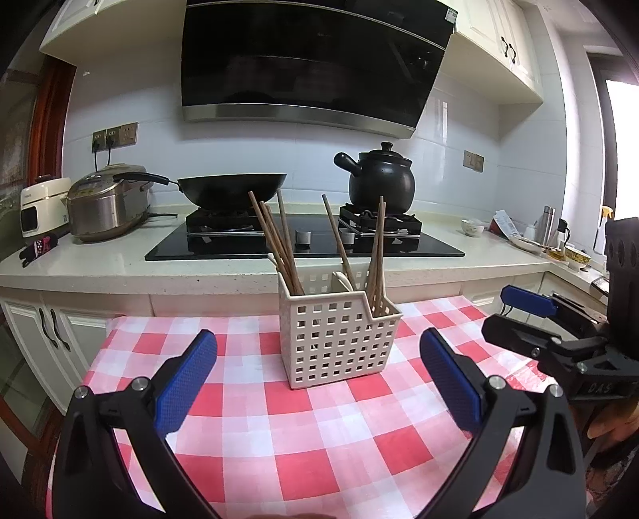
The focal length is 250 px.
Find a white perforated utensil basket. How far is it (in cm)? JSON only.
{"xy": [337, 337], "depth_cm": 27.7}
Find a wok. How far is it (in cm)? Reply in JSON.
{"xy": [232, 189], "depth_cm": 52.7}
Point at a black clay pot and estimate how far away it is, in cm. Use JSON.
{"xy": [379, 179], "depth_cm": 65.3}
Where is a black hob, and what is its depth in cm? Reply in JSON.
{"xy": [304, 239], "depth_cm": 52.8}
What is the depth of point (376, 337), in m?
0.302
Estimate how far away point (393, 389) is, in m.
0.301
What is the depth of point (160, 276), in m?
0.367
